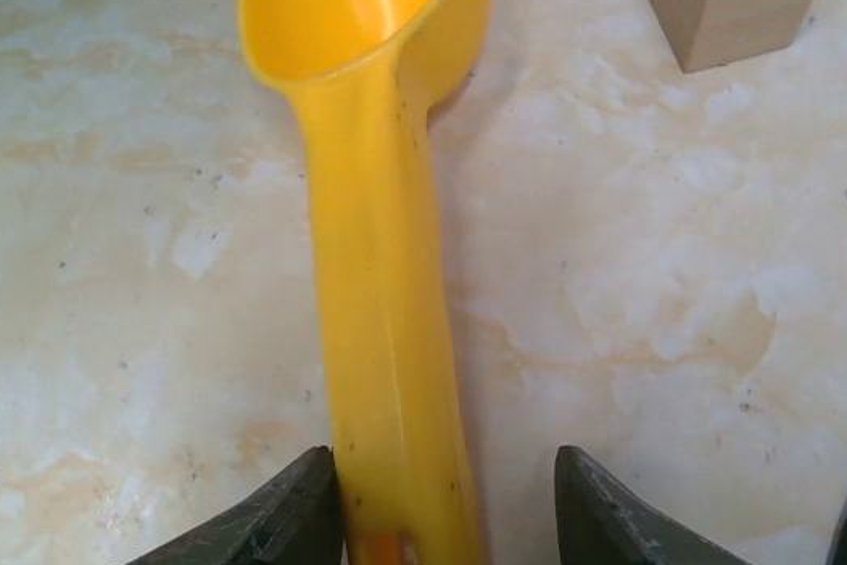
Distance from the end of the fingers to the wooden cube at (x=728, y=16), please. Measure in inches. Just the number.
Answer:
5.0
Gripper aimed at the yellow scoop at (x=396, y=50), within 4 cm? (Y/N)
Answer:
N.
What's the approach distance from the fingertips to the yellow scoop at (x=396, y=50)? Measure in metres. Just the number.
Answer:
0.059
